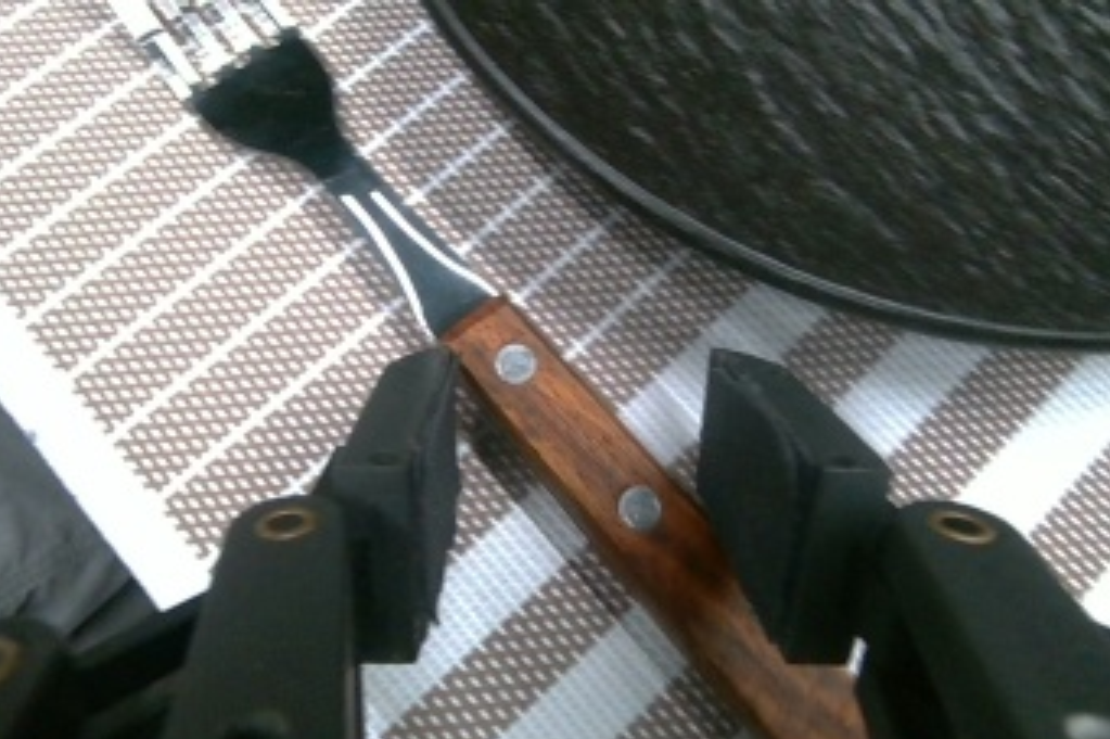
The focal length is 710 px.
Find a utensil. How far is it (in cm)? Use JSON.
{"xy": [242, 73], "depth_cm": 12.6}
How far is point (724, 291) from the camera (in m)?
0.119
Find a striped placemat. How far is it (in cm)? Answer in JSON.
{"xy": [170, 310], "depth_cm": 11.6}
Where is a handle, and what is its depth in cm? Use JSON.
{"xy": [636, 512], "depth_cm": 8.9}
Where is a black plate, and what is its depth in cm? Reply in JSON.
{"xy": [932, 157], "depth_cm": 11.0}
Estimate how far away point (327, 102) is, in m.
0.124
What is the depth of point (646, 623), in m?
0.105
